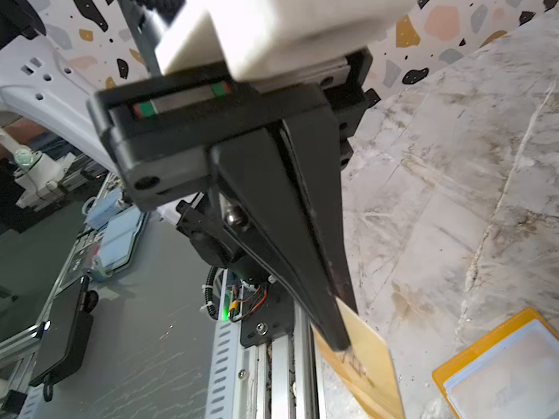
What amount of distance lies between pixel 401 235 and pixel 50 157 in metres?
1.270

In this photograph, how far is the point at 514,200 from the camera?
1.178ft

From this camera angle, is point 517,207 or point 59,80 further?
point 59,80

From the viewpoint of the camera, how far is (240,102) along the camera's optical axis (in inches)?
5.06

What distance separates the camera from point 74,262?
2.759 feet

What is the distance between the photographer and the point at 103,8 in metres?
0.668

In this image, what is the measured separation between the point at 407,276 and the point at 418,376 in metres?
0.102

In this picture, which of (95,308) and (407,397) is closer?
(407,397)

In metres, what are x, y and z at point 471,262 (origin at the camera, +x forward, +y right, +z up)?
(0.346, 0.195, -0.050)

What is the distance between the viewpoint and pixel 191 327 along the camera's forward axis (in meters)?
0.525

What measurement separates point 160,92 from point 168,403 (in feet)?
1.407

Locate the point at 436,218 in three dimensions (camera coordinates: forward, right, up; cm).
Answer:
(40.5, 18.2, -1.0)

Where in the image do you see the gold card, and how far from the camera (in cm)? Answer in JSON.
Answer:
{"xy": [374, 388], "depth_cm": 12.8}

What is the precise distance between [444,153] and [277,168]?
1.310ft

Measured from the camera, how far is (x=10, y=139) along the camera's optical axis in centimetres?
121.4

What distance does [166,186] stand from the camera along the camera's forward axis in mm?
136

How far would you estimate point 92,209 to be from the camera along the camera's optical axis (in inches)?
38.20

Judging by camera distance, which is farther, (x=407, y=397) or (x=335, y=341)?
(x=407, y=397)
